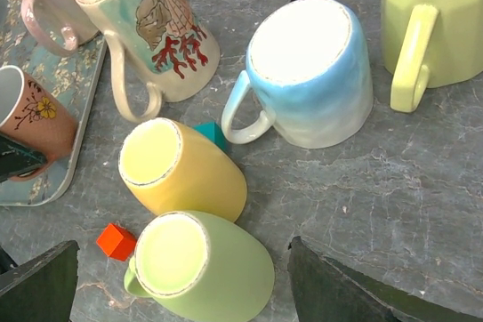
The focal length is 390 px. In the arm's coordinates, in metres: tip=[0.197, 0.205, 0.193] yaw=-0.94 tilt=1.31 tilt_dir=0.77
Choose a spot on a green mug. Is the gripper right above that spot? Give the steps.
Green mug: at (200, 263)
Where the gripper would land: (295, 305)
Offset right in the picture ≈ -0.032 m
Offset up in the picture ≈ 0.014 m
Picture right, in the arm's axes = (cos(yaw), sin(yaw)) = (cos(-0.94), sin(-0.94)) = (0.590, -0.808)
Picture up, in the arm's axes = (-sin(yaw), cos(yaw)) = (0.808, 0.590)
Move = offset right * picture right + offset up * picture up = -0.032 * (0.590, -0.808) + 0.014 * (0.808, 0.590) = (-0.008, 0.034) m
Target = tip + move = (0.197, 0.205) + (-0.008, 0.034) = (0.189, 0.239) m
Distance to move = sqrt((-0.008)^2 + 0.034^2) = 0.035 m
Lined up (within 0.02 m)? 0.035 >= 0.02, so no
